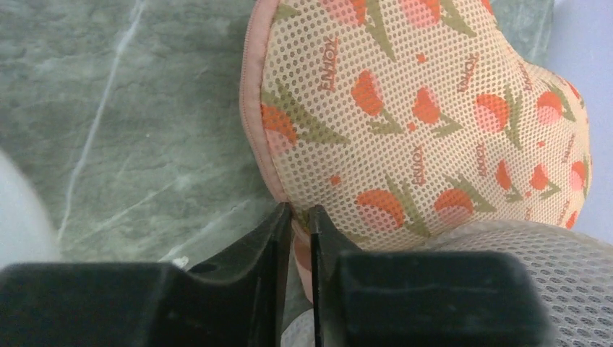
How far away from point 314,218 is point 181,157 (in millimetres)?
77

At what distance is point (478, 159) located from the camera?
0.19m

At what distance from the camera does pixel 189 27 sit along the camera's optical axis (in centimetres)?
14.9

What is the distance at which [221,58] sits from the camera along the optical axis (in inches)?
6.20

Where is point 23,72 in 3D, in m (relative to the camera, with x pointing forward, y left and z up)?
(0.120, 0.112, 0.038)

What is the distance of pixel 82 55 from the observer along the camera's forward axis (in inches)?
5.08

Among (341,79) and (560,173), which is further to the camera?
(560,173)

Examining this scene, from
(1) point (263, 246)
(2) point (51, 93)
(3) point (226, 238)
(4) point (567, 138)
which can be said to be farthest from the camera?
(4) point (567, 138)

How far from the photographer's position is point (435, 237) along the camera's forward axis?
171mm

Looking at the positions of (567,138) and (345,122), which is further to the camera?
(567,138)

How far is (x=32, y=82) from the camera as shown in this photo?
0.399 feet

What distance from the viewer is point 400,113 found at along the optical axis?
16.3cm

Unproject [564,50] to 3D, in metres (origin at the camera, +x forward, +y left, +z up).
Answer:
(0.354, -0.288, 0.139)

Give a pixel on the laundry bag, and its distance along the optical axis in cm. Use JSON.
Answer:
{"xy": [419, 108], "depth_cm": 16.9}

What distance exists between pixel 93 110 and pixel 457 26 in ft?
0.61

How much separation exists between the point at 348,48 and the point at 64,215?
0.14 m

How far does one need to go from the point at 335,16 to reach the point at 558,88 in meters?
0.16

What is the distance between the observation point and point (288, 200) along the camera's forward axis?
14.5cm
